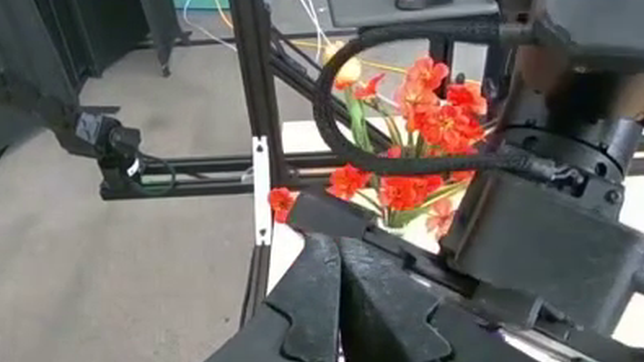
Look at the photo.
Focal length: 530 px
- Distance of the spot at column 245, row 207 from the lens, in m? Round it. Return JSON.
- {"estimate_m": 2.00}
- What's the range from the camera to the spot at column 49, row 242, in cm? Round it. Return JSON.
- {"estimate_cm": 191}
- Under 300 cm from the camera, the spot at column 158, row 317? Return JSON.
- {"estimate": true}
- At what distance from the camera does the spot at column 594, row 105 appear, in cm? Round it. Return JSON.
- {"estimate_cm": 19}
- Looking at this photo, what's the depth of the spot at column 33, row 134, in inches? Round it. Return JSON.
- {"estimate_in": 98}
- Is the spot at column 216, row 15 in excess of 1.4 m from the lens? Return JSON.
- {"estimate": true}
